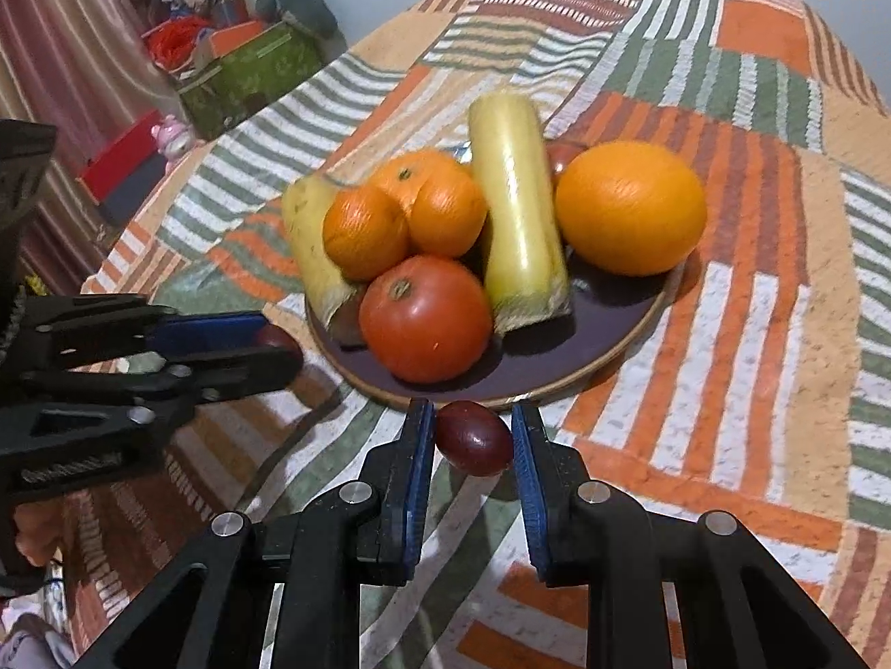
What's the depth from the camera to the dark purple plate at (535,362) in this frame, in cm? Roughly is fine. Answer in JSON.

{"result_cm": 17}

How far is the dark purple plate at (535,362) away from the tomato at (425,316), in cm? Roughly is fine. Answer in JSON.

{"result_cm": 5}

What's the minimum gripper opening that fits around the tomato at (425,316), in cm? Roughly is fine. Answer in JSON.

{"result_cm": 5}

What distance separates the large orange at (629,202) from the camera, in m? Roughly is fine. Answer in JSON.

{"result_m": 0.15}

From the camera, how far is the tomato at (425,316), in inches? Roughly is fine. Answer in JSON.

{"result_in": 6}

